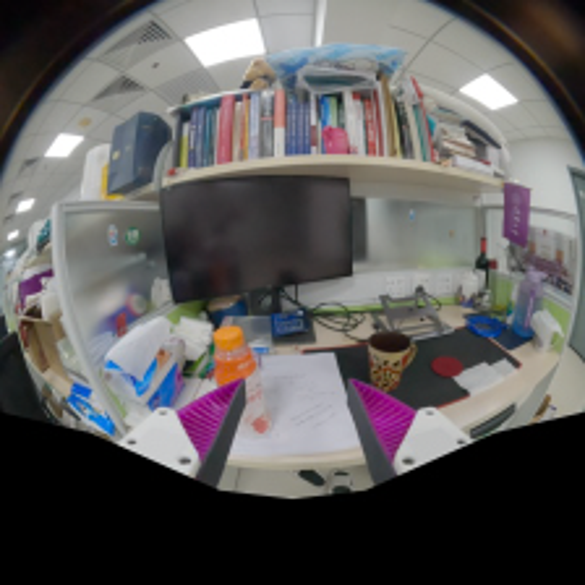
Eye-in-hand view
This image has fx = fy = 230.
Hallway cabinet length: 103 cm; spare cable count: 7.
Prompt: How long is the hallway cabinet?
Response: The hallway cabinet is 103 cm long.

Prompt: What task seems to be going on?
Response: Handling items on a desk

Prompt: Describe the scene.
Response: A gripper with two purple-lined fingers is held over a cluttered office desk. A dark monitor stands at the back beneath a shelf packed with books. Papers, a patterned mug, bottles and a red round coaster are spread around the desk.

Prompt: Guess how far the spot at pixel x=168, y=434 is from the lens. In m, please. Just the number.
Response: 0.069

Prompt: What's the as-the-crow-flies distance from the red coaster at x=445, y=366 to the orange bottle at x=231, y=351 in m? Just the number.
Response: 0.506

